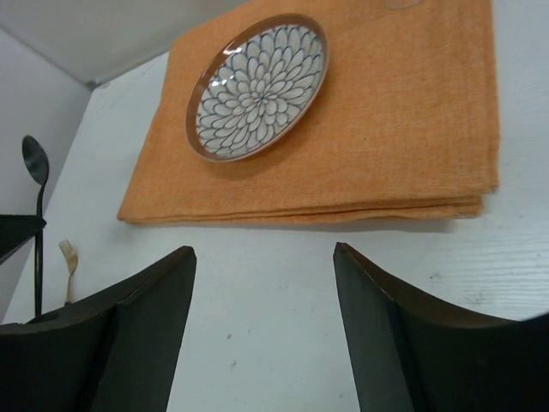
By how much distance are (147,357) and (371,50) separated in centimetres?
36.5

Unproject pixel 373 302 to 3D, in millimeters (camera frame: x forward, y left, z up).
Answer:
(90, -26, -25)

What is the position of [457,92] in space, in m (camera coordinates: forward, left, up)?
(0.281, -0.152, 0.097)

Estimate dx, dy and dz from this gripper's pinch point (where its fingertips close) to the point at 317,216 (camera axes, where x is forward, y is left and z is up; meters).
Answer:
(0.164, -0.043, 0.012)

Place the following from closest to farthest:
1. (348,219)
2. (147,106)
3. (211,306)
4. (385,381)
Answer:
(385,381)
(348,219)
(211,306)
(147,106)

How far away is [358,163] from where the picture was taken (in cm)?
31.1

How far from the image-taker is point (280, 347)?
30.3cm

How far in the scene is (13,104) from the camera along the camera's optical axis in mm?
715

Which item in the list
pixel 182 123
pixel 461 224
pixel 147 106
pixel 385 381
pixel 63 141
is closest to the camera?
pixel 385 381

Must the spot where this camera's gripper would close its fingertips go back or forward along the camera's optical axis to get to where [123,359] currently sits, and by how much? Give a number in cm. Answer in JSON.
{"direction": "back", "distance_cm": 6.9}

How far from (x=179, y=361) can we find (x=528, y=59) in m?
0.430

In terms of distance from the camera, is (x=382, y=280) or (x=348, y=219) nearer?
(x=382, y=280)

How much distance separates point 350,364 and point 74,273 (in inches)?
18.22

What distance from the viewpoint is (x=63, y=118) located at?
0.798 meters

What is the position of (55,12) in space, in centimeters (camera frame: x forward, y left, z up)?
(63.3, 41.7, 37.0)

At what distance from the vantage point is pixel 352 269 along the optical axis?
0.375 ft

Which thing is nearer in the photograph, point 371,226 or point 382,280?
point 382,280

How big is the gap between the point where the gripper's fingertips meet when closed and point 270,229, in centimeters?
20.7

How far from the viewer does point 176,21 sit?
61.1 centimetres

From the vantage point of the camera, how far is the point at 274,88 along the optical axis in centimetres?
41.3

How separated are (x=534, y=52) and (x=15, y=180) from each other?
87.9 centimetres

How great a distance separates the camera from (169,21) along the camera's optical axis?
611 mm

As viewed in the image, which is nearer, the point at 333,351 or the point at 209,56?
the point at 333,351

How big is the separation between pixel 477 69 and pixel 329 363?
27.1 cm

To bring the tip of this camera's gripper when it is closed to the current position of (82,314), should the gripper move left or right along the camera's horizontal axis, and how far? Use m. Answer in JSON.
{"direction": "left", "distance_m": 0.038}

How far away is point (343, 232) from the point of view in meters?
0.311

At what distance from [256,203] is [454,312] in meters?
0.283
